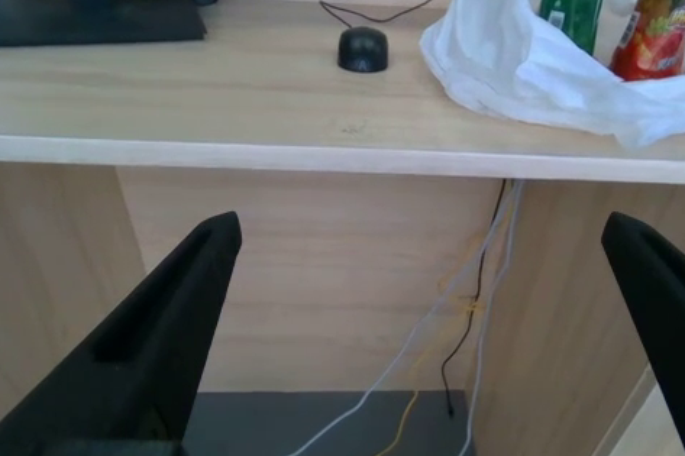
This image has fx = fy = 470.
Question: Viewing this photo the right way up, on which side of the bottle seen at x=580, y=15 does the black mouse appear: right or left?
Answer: Left.

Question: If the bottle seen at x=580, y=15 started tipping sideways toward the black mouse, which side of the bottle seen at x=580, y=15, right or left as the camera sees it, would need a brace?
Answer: Left.

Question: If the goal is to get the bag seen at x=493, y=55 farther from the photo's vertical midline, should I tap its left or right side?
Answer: Left.

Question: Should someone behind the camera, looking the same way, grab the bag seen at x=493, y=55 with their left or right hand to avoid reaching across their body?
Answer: Right.

